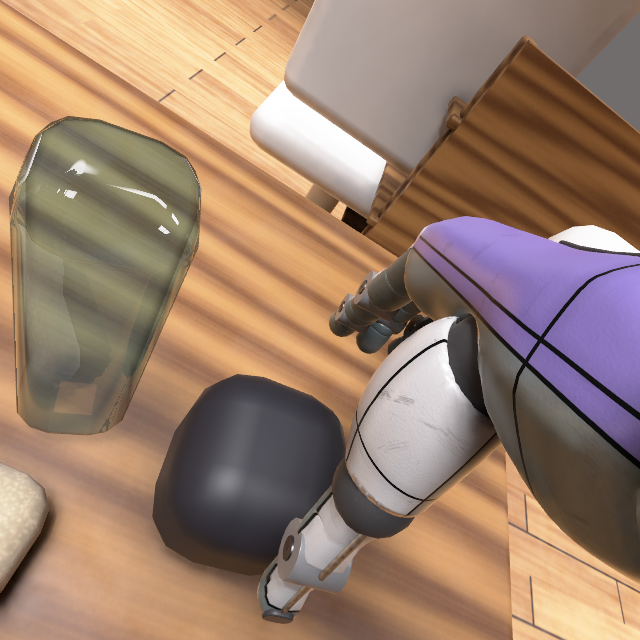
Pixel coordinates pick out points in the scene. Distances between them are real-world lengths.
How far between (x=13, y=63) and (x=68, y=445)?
338 millimetres

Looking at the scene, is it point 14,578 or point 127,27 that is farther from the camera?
point 127,27

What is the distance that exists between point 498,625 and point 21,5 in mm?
2221

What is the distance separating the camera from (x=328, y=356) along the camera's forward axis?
1.221 feet

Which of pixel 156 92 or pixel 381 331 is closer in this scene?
pixel 381 331

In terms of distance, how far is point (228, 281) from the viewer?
36.3 centimetres

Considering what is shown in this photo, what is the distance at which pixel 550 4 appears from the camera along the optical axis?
72.0 cm

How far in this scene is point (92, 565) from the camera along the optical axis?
0.223m

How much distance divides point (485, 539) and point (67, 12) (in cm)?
221.3

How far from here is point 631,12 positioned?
0.709 m

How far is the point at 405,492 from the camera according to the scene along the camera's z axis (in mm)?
97

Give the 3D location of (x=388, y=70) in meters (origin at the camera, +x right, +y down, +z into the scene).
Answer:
(0.131, -0.479, 0.847)

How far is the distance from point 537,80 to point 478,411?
0.803 meters

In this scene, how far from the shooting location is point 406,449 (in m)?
0.092

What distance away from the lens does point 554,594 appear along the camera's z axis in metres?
1.353

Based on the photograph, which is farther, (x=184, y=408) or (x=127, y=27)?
(x=127, y=27)

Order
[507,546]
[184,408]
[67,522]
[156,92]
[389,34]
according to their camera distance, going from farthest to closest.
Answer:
[156,92] → [389,34] → [507,546] → [184,408] → [67,522]

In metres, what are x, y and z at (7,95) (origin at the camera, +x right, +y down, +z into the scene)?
(-0.250, -0.180, 0.354)

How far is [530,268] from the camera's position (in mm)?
80

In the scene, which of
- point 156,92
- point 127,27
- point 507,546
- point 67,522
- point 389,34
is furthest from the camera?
point 127,27

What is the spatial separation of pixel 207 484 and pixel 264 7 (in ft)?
10.219

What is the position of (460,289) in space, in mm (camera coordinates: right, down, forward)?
(31, -7, 96)

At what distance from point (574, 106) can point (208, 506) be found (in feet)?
2.693
